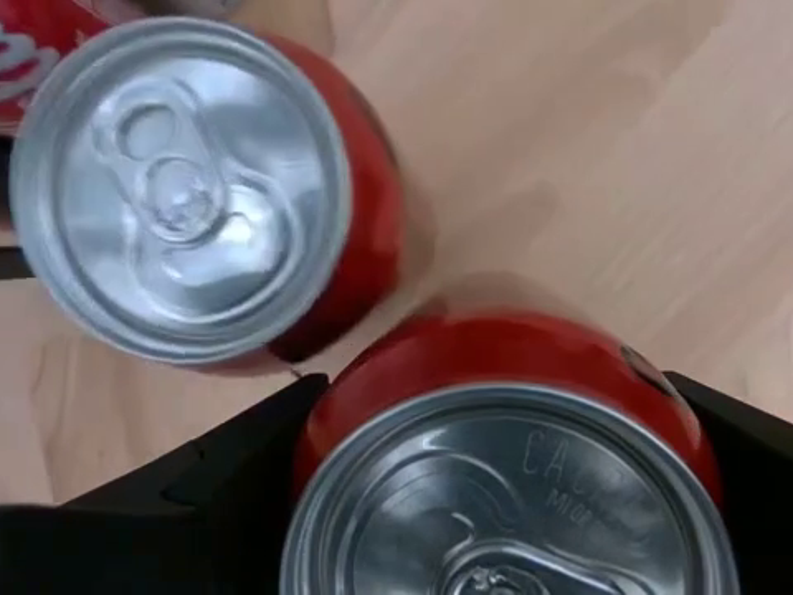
In its own frame, the gripper should go toward the can located at (205,187) by 4.9cm to the left and 4.3cm up.
The scene depth at the can located at (205,187) is 8.5cm.
